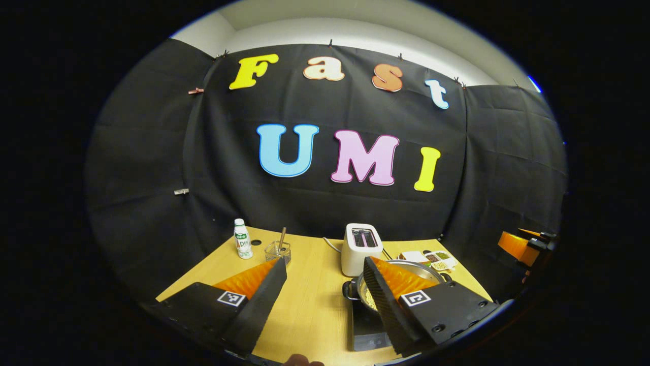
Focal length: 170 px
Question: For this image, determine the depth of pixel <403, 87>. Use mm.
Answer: Depth: 784 millimeters.

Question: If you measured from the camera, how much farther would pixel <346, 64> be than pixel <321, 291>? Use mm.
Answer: Looks like 303 millimeters.

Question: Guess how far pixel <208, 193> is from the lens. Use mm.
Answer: That's 822 millimeters.

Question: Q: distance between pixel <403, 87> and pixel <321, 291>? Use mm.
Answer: Somewhere around 1271 millimeters.

